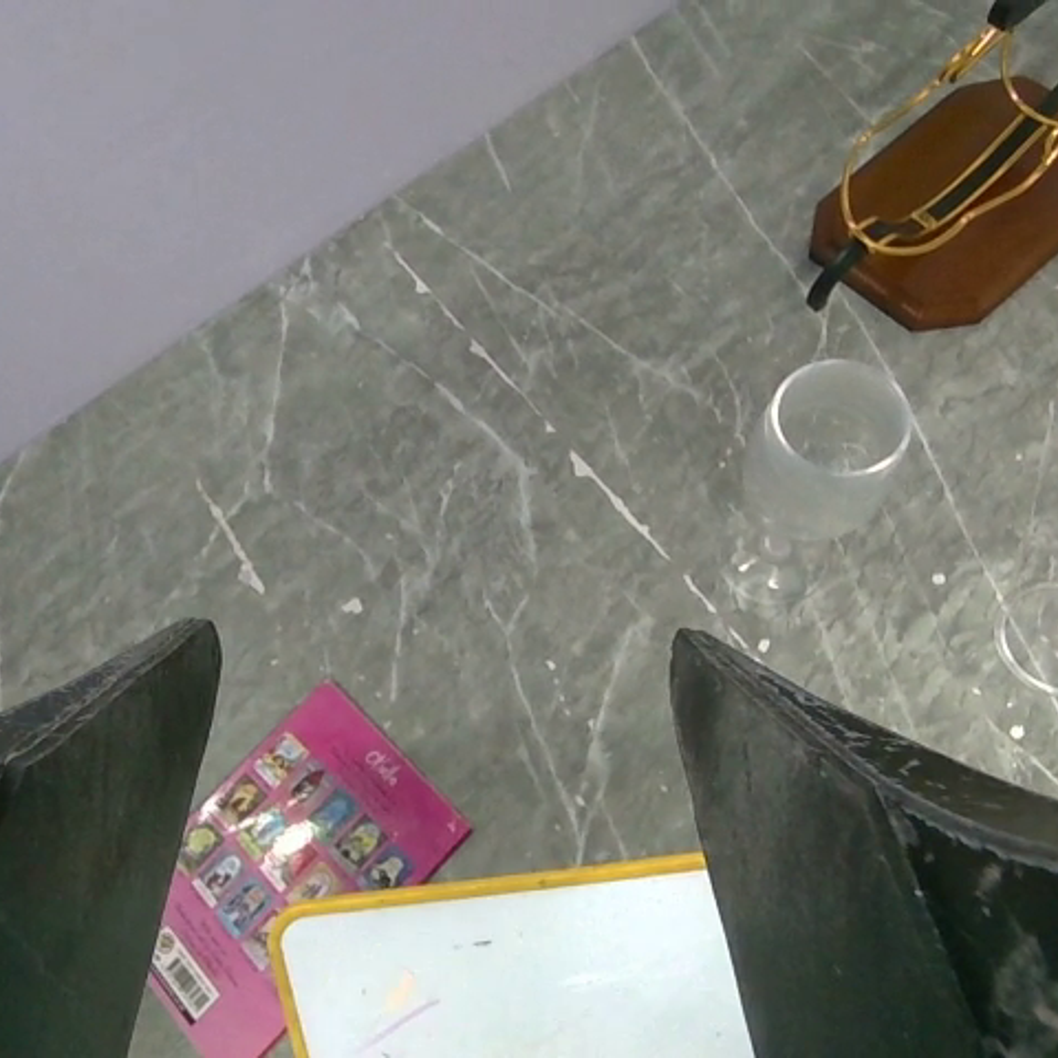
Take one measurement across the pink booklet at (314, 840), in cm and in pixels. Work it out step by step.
True size ≈ 19.7 cm
Edge pixels: (163, 1004), (397, 752)
Size in the image = √((397 - 163)² + (1004 - 752)²) = 344 px
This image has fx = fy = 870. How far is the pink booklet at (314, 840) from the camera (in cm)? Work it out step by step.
Distance = focal length · true size / size in the image = 870 · 19.7 / 344 = 49.8 cm
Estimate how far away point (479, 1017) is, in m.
0.380
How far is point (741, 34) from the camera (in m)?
0.692
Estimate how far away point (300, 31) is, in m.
0.546
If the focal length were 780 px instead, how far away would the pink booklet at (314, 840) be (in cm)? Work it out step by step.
Distance = focal length · true size / size in the image = 780 · 19.7 / 344 = 44.7 cm
